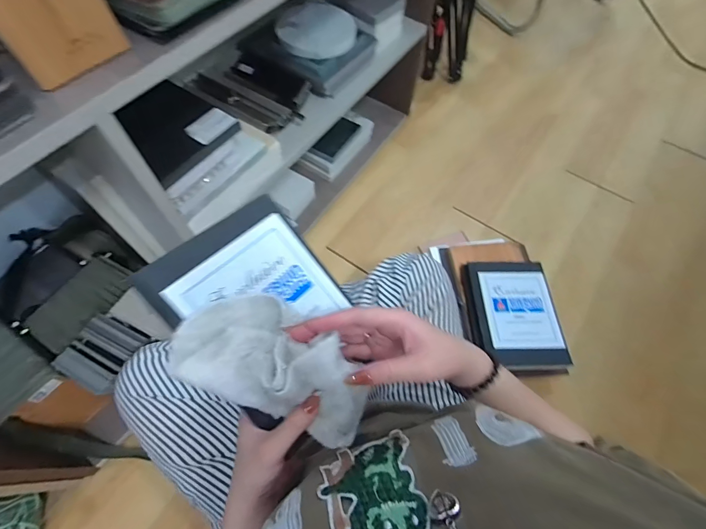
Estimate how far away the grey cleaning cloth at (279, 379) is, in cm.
30.8
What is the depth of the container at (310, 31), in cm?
69.5
